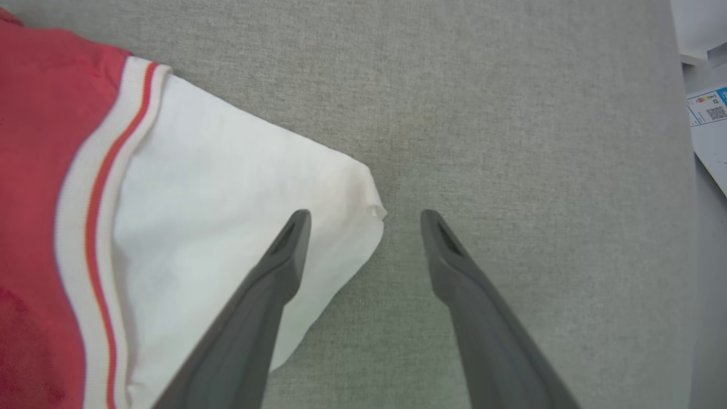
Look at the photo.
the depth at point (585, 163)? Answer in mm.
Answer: 165 mm.
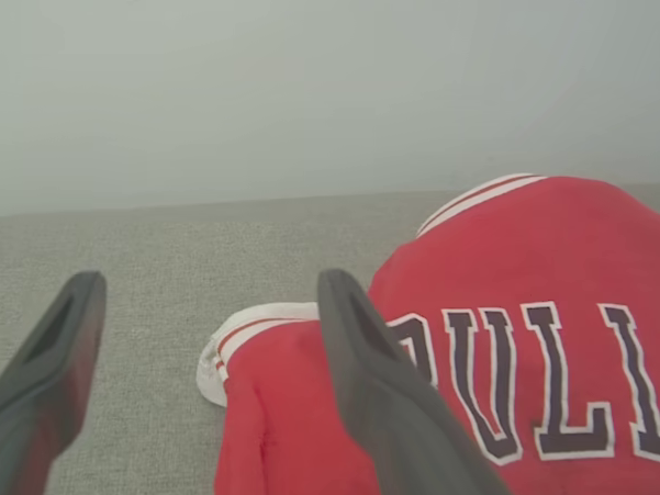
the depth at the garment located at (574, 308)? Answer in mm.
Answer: 237 mm.
